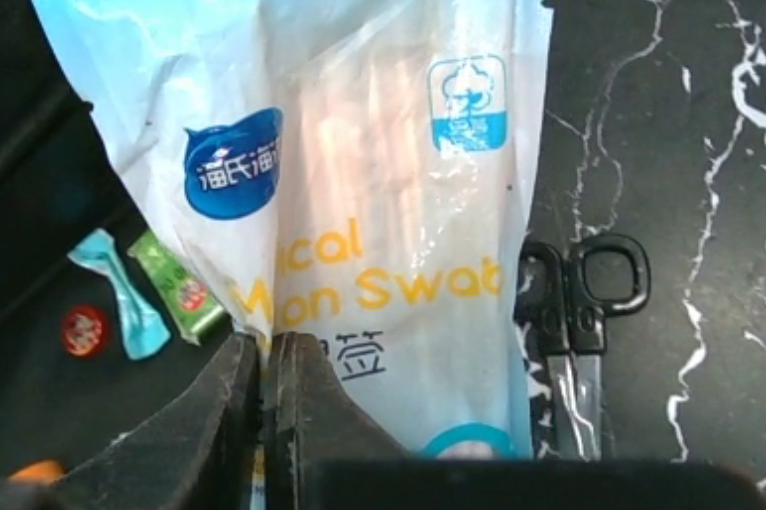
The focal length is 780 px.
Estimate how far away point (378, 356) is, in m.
0.15
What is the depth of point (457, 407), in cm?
16.0
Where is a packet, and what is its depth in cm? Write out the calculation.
Pixel: (300, 32)
Endpoints: (95, 106), (538, 137)
Size in pixels = √((538 - 95)² + (137 - 106)²) = 444 px
Real size ≈ 7.9 cm
Depth = focal length · real size / size in pixels = 780 · 7.9 / 444 = 13.9 cm
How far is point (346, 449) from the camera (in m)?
0.09
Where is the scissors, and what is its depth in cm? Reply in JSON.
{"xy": [570, 316], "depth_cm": 31.2}
